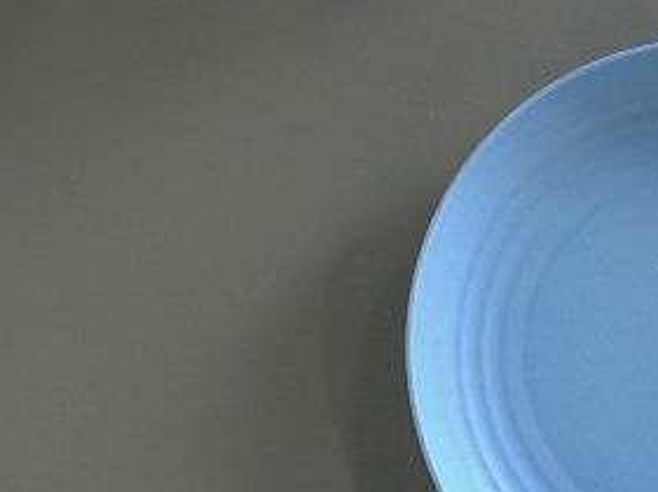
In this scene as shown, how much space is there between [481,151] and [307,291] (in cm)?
8.2

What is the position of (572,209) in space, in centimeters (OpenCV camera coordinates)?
(9.1, -1.4, 40.5)

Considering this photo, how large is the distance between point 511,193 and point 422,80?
0.059 m

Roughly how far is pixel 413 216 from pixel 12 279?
15.1 centimetres

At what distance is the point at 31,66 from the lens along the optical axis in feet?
1.375

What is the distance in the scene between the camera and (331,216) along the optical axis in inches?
16.15

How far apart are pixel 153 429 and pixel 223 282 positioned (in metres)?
0.059

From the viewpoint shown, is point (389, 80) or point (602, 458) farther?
point (389, 80)

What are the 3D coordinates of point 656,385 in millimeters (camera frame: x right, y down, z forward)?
(119, 51, 396)

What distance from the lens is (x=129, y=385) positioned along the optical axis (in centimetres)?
39.8

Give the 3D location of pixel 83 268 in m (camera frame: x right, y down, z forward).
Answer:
(-0.091, 0.008, 0.405)

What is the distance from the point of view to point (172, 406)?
15.62 inches

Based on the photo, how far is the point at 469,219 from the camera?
0.390m

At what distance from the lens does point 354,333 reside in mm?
402

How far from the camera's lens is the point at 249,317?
40.3 cm

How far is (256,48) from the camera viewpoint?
1.382 feet

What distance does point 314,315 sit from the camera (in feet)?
1.324

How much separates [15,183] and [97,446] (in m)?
0.103

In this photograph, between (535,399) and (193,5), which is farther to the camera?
(193,5)

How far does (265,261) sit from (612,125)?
0.453 ft

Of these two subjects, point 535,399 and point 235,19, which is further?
point 235,19
